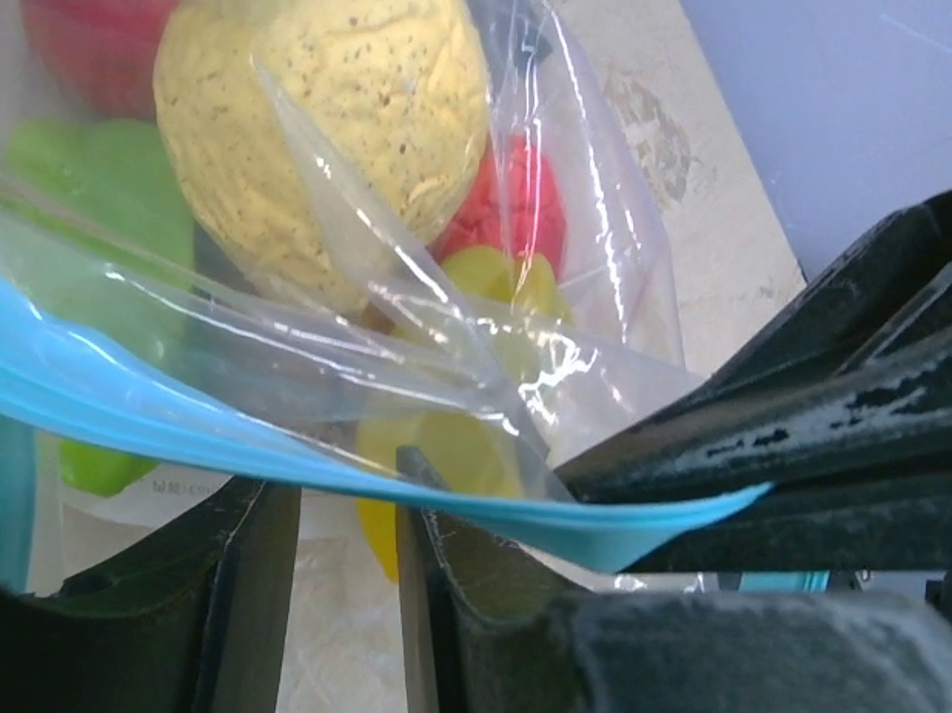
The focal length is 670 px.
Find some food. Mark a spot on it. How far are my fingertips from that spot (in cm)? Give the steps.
Where the fingertips would meet: pixel (346, 456), depth ≈ 14.8 cm
Food: pixel (364, 42), depth ≈ 11.8 cm
Ahead = object depth - fingertip depth = 11.8 - 14.8 = -3.0 cm
Right of the fingertips ≈ 0.5 cm
Down from the fingertips ≈ -7.9 cm
Distance = √(ahead² + right² + down²) = √((-3.0)² + 0.5² + (-7.9)²) = 8.5 cm
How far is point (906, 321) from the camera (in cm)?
8.3
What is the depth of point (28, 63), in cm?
18.7
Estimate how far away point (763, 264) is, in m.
0.437
